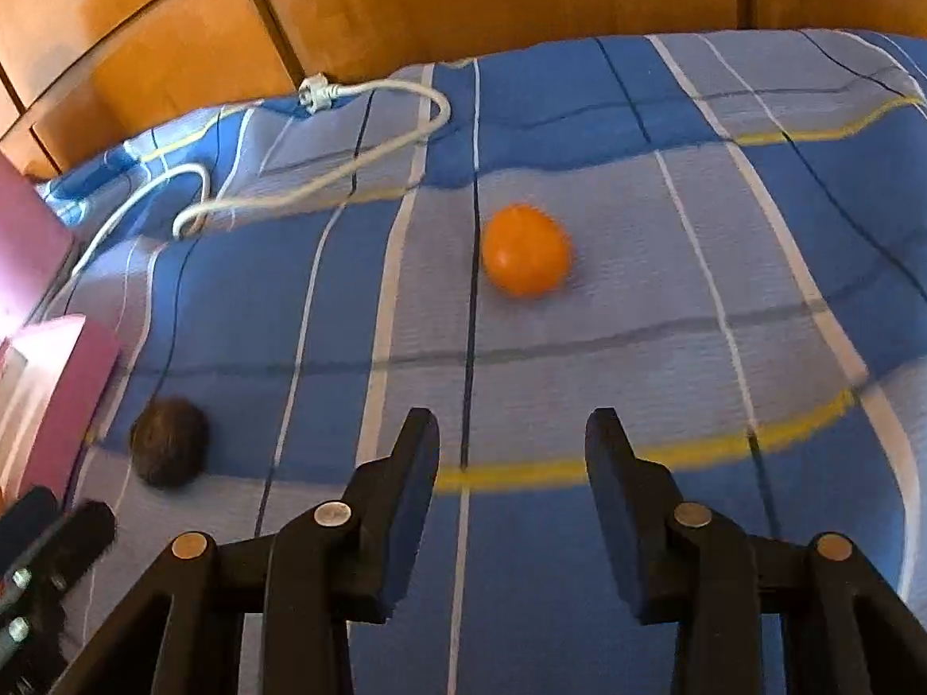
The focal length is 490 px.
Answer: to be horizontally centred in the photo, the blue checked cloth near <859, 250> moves left.
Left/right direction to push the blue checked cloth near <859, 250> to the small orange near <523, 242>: left.
